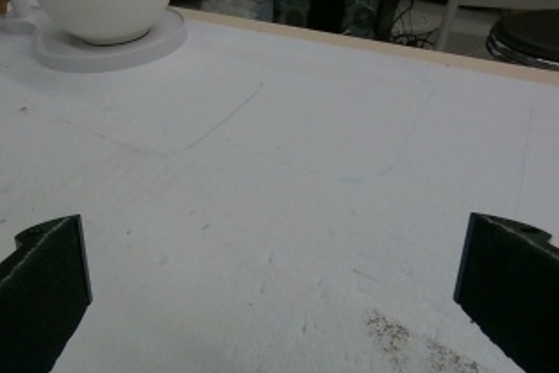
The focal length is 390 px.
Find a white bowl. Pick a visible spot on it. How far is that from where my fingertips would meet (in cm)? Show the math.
Where the fingertips would meet: at (260, 236), depth ~ 11.2 cm
White bowl: at (106, 22), depth ~ 36.1 cm
Forward = object depth - fingertip depth = 36.1 - 11.2 = 24.9 cm
Right of the fingertips ~ -12.4 cm
Down from the fingertips ~ -18.5 cm
Distance = sqrt(forward**2 + right**2 + down**2) = sqrt(24.9**2 + (-12.4)**2 + (-18.5)**2) = 33.4 cm
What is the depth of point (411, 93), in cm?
31.8
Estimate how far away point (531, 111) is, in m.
0.290
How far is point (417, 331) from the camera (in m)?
0.169
